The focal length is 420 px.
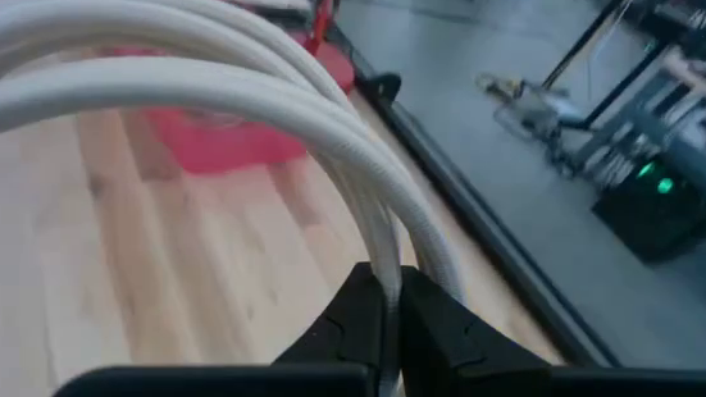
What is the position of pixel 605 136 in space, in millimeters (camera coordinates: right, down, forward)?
(1681, -412, 2803)

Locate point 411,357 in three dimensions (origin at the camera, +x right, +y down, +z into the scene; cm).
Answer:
(1.1, 3.0, 7.7)

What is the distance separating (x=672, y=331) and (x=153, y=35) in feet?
7.973

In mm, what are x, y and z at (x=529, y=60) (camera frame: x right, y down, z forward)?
(1494, -1162, 3578)

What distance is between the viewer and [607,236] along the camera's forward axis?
2226 mm

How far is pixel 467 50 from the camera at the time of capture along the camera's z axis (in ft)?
10.771

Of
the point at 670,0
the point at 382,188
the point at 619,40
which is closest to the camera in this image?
the point at 382,188

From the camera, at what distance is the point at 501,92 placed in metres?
2.980

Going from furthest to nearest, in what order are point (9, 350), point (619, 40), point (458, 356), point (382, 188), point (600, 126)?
point (619, 40)
point (600, 126)
point (9, 350)
point (382, 188)
point (458, 356)

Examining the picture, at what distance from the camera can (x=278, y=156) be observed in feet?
1.508

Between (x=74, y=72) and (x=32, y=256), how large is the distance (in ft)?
1.019

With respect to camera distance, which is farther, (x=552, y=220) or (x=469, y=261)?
(x=552, y=220)

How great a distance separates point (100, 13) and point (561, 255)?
2.195 meters

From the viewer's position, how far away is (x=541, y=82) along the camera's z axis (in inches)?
131.22

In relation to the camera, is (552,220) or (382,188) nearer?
(382,188)

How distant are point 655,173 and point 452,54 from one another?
154.6 cm

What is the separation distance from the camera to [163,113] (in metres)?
0.392

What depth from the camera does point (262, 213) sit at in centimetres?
40.2

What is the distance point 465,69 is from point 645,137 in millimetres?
1213

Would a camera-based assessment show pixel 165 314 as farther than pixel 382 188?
Yes

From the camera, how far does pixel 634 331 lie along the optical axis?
5.923 feet

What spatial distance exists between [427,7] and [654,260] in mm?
2595

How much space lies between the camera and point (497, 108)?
110.37 inches
